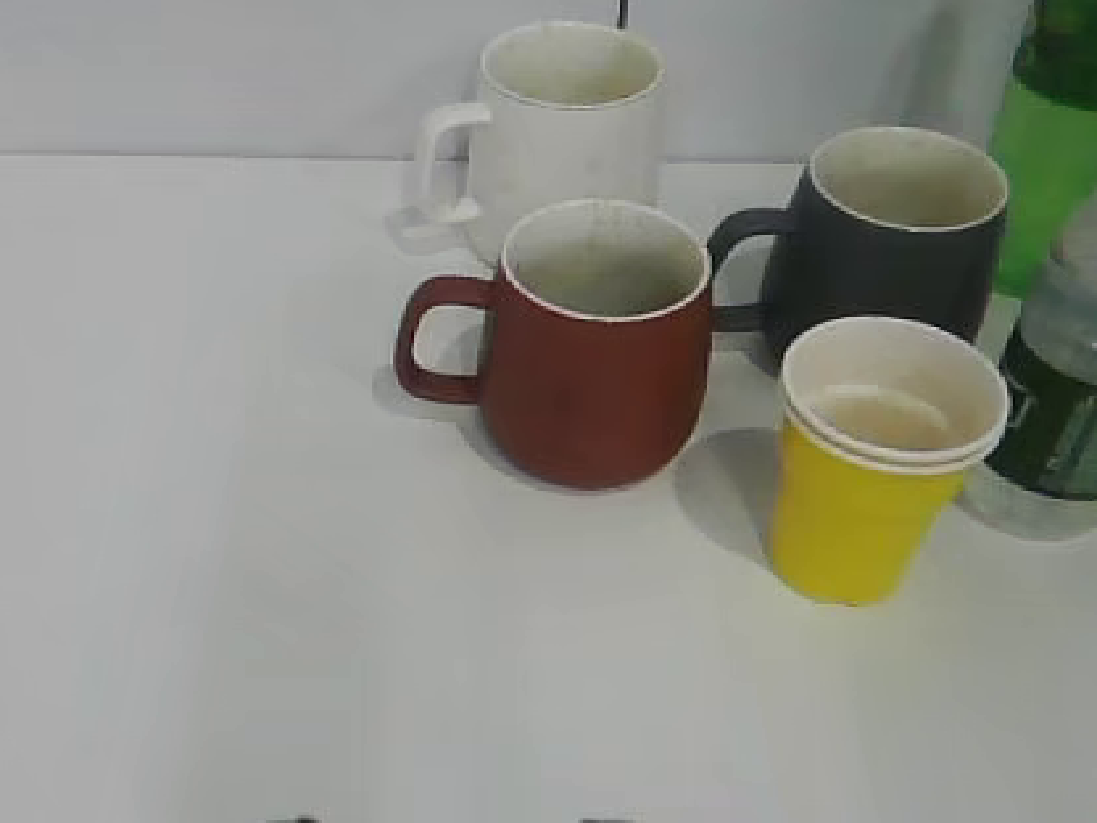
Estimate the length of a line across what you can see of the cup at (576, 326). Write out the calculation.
Actual size: about 10.8 cm
Edge pixels: (496, 445), (656, 209)
Size in pixels = sqrt((656 - 496)^2 + (445 - 209)^2) = 285 px
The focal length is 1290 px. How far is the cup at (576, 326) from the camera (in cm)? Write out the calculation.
Depth = focal length * actual size / size in pixels = 1290 * 10.8 / 285 = 48.9 cm
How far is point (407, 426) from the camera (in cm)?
53.2
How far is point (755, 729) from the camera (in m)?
0.426
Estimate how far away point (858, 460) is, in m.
0.411
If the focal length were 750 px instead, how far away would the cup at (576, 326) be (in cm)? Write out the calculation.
Depth = focal length * actual size / size in pixels = 750 * 10.8 / 285 = 28.4 cm
